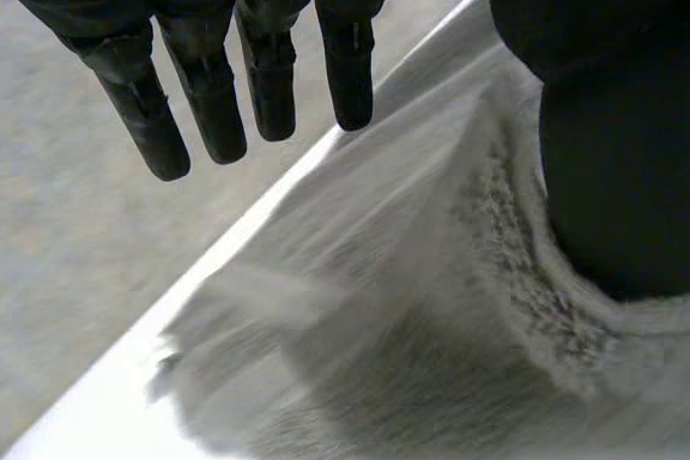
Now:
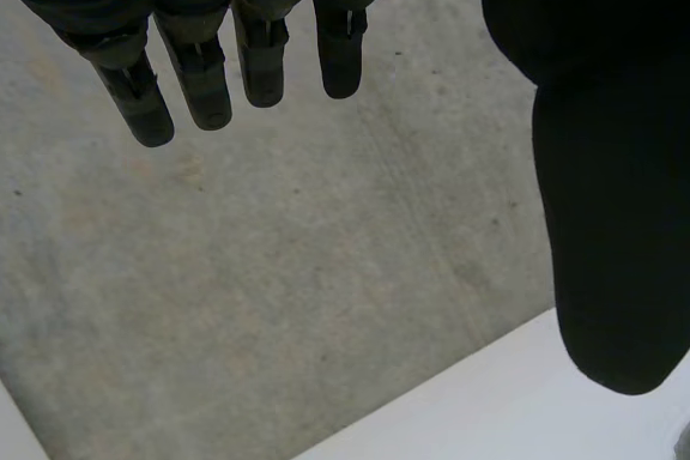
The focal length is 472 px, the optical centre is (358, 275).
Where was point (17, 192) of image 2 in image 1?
out of view
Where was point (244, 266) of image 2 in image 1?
out of view
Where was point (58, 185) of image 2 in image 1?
out of view
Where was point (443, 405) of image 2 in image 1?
[270, 213]
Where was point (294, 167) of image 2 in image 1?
out of view
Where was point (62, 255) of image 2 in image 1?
out of view
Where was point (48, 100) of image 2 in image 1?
out of view
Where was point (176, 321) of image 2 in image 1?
out of view
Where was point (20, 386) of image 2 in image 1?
out of view
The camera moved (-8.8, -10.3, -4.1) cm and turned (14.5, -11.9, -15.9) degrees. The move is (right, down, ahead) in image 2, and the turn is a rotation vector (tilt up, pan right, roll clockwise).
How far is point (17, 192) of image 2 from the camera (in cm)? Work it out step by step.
Match in image 1: out of view, so can't triangulate
Estimated depth ≈ 57.3 cm
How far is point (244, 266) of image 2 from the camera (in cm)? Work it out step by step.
Match in image 1: out of view, so can't triangulate
Estimated depth ≈ 62.1 cm
